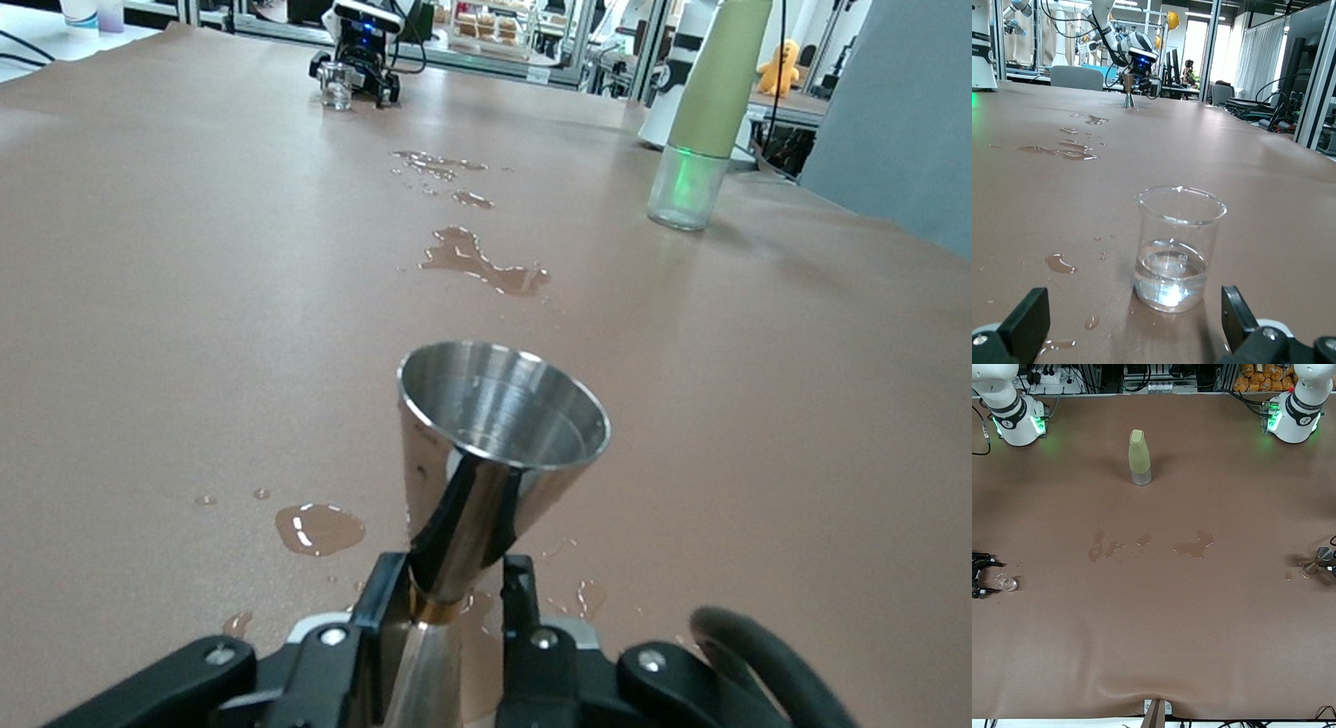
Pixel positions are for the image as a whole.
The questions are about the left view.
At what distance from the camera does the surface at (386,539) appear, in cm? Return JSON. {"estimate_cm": 25.3}
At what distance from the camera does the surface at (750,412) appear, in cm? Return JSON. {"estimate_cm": 38.9}
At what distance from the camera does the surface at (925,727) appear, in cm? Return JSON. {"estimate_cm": 21.8}
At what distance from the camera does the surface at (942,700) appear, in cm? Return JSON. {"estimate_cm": 22.9}
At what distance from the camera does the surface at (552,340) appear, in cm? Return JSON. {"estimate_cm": 42.8}
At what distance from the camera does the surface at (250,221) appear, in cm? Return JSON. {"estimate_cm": 52.0}
